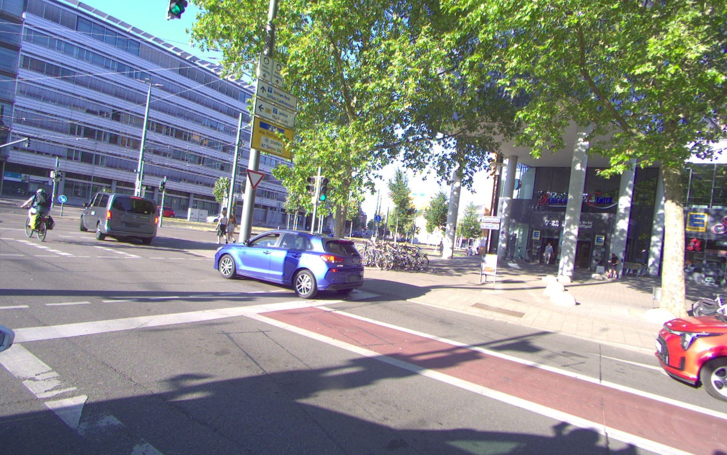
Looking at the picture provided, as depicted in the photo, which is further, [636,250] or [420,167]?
[636,250]

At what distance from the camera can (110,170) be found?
53.6 m

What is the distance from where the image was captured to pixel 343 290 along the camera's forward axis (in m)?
8.43

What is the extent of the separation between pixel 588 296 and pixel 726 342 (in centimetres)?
1186

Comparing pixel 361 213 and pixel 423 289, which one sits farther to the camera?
pixel 361 213

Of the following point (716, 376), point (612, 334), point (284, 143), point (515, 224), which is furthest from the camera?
point (515, 224)

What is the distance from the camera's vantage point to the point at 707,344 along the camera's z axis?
513 centimetres

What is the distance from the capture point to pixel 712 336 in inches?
203

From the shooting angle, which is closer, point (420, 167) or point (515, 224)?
point (420, 167)

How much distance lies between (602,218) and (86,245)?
33987 millimetres

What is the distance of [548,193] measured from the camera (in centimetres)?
3534

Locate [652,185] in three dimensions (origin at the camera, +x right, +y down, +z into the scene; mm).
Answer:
(27958, -4911, 36386)

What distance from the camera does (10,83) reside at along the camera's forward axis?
47.5 meters

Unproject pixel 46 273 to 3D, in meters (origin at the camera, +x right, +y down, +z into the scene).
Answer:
(-6.30, 0.68, 7.40)

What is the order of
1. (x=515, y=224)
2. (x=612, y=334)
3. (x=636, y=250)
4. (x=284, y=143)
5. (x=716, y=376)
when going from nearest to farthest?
(x=716, y=376) → (x=612, y=334) → (x=284, y=143) → (x=636, y=250) → (x=515, y=224)

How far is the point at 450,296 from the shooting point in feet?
35.4

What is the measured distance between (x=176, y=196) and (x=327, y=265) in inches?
2489

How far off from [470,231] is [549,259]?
20842mm

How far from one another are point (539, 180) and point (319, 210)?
3016 cm

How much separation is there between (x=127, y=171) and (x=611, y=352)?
63.8 m

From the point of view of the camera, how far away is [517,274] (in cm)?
2330

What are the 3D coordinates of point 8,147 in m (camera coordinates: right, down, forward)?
(-43.61, -10.61, 45.63)

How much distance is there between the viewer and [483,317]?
889 centimetres
